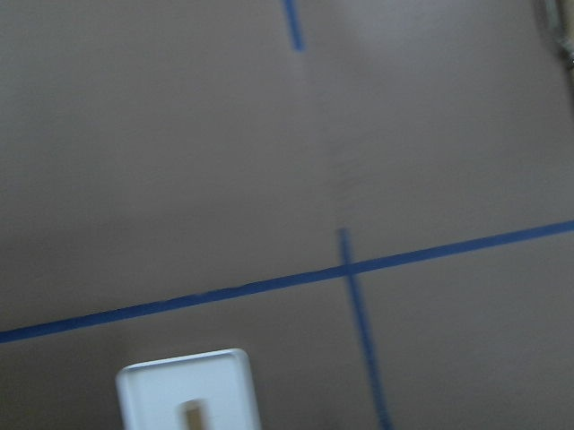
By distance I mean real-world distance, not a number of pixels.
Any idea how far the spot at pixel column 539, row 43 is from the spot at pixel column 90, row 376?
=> About 0.517 meters.
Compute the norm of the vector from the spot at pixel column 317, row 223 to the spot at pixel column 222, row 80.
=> About 0.156 meters.
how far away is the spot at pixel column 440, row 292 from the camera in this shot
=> About 0.388 meters.
